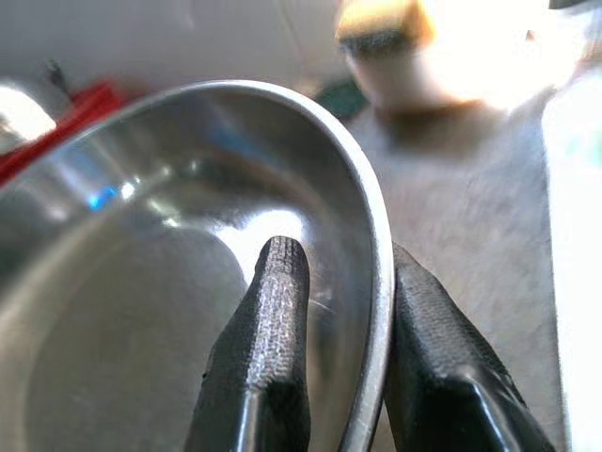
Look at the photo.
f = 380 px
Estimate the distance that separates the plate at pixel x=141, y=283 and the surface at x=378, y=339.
13.0 cm
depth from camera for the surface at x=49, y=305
17.2 cm
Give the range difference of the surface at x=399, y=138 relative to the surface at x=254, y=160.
12.3 cm
